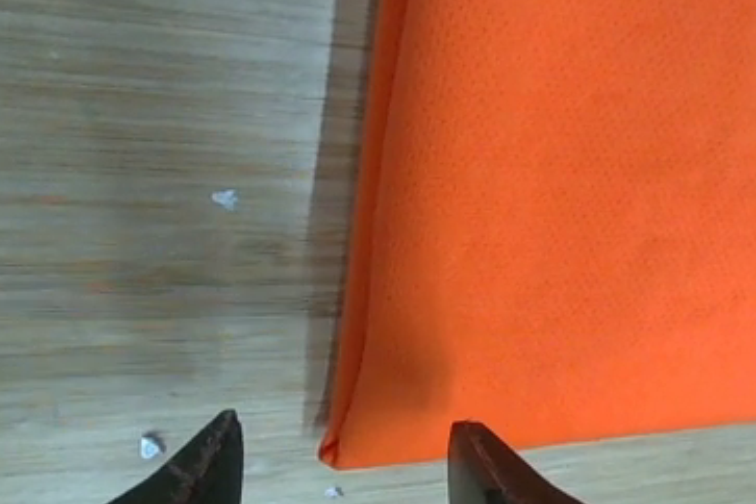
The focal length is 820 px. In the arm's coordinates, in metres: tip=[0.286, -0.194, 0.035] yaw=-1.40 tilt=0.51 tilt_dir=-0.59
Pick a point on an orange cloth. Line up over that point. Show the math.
Orange cloth: at (696, 142)
Going straight down, the gripper lands at: (309, 370)
Error right in the picture ≈ 0.075 m
Error up in the picture ≈ 0.044 m
Picture right, in the arm's axes = (cos(yaw), sin(yaw)) = (cos(-1.40), sin(-1.40)) = (0.170, -0.985)
Picture up, in the arm's axes = (-sin(yaw), cos(yaw)) = (0.985, 0.170)
Move = error right × picture right + error up × picture up = 0.075 × (0.170, -0.985) + 0.044 × (0.985, 0.170) = (0.056, -0.066) m
New position = tip + move = (0.286, -0.194) + (0.056, -0.066) = (0.342, -0.260) m
Length of the move = √(0.056² + (-0.066)²) = 0.087 m
Lined up before moving (within 0.02 m)? 0.087 ≥ 0.02, so no
